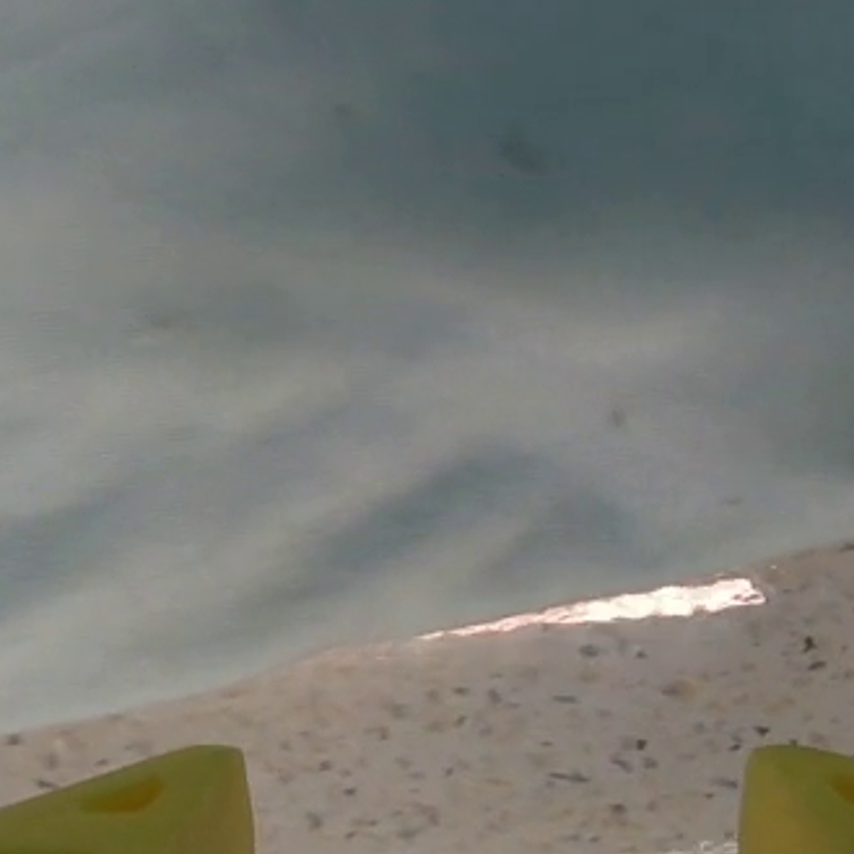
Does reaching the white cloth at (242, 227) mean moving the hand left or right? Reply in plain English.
From the hand's current position, the white cloth at (242, 227) is to the left.
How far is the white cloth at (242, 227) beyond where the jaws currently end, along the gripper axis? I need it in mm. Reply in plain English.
The forward offset of the white cloth at (242, 227) from the gripper's fingertips along the approach axis is 53 millimetres.
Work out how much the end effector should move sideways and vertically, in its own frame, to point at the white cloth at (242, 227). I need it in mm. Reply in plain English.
In the gripper's own frame, pointing the fingers straight at the white cloth at (242, 227) calls for a shift of 30 millimetres left and 38 millimetres up.
